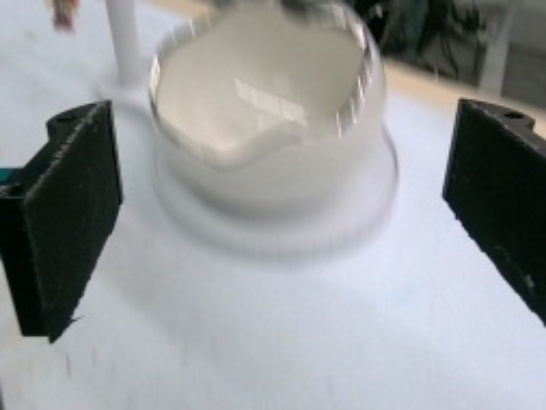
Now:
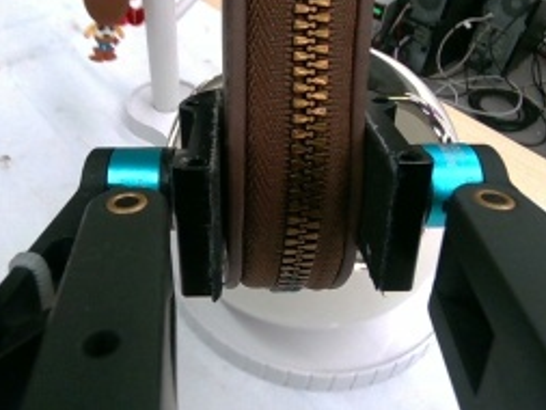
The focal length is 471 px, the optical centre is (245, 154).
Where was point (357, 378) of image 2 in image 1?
[331, 241]
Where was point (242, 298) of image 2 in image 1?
[232, 183]
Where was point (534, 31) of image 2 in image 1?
[437, 11]
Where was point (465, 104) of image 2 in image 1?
hidden
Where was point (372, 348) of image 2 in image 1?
[339, 218]
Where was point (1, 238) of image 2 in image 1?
hidden
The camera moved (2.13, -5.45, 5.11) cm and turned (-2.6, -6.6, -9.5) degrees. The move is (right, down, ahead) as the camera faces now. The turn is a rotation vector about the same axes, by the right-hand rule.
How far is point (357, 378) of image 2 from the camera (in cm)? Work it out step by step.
Match in image 1: (331, 241)
Lens distortion: small
Corrected for the turn = (331, 241) rotated by (2.6, 6.6, 9.5) degrees = (373, 239)
Parallax in y = 239 − 378 = -139 px
Pixels from centre = 239 − 154 = 85 px
Depth = (focal length × move down − pixels from centre × move ahead) / parallax = (471 × (-5.45) − 85 × 5.11) / (-139) = (-2566.95 − 434.35) / (-139) = -3001.3 / (-139) = 21.6 cm
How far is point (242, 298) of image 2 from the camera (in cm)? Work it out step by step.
Match in image 1: (232, 183)
Lens distortion: small
Corrected for the turn = (232, 183) rotated by (2.6, 6.6, 9.5) degrees = (283, 164)
Parallax in y = 164 − 298 = -134 px
Pixels from centre = 164 − 154 = 10 px
Depth = (focal length × move down − pixels from centre × move ahead) / parallax = (471 × (-5.45) − 10 × 5.11) / (-134) = (-2566.95 − 51.1) / (-134) = -2618.05 / (-134) = 19.5 cm
